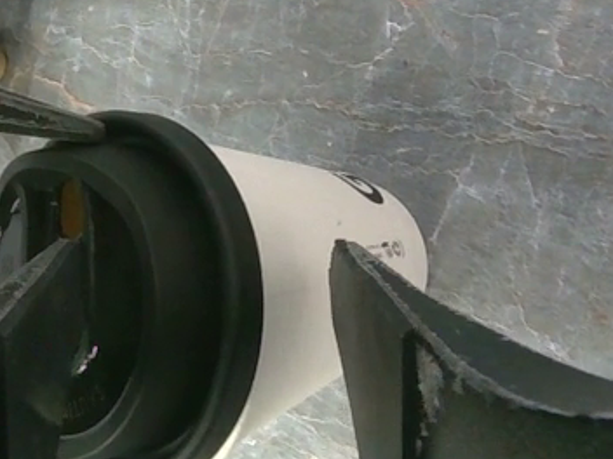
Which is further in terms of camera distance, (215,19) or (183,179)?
(215,19)

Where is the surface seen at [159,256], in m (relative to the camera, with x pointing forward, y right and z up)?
(0.132, -0.029, -0.005)

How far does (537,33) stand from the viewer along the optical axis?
0.213m

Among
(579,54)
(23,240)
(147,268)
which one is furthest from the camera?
(579,54)

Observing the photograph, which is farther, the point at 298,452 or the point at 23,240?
the point at 298,452

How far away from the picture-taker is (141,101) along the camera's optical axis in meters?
0.315

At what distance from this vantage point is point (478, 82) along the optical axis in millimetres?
225

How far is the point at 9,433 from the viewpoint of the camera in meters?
0.096

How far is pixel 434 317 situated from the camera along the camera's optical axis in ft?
0.345

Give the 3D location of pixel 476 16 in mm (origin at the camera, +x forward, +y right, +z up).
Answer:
(223, 55, 69)

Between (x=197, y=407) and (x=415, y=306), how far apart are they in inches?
2.17

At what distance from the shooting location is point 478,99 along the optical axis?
0.225 meters

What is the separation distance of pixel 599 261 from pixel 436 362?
0.138 metres

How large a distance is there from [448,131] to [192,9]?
0.435 ft

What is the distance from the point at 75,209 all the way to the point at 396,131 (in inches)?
5.03

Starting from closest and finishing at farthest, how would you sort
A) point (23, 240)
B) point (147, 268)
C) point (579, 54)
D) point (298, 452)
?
point (147, 268)
point (23, 240)
point (579, 54)
point (298, 452)

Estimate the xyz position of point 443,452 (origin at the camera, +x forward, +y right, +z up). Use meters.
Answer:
(0.087, 0.016, -0.027)

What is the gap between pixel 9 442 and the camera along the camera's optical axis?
96mm

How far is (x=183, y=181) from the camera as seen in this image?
0.145m

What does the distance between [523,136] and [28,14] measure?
0.940 feet

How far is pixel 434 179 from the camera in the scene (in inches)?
9.26

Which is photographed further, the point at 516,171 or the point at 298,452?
the point at 298,452

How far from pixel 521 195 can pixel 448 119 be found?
34mm
